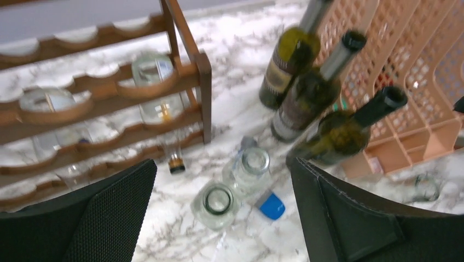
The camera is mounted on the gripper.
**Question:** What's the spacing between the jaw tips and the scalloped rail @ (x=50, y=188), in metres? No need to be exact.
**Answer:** 0.43 m

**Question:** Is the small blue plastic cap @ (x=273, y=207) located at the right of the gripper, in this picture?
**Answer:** yes

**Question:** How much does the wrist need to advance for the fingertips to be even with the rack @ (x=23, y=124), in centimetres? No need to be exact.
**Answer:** 8 cm

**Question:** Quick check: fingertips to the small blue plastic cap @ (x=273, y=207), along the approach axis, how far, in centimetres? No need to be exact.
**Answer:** 10 cm

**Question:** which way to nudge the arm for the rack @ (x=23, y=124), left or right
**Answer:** left

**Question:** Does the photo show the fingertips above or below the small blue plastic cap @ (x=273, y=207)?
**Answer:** above

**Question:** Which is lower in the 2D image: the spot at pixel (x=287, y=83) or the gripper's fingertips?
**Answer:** the gripper's fingertips

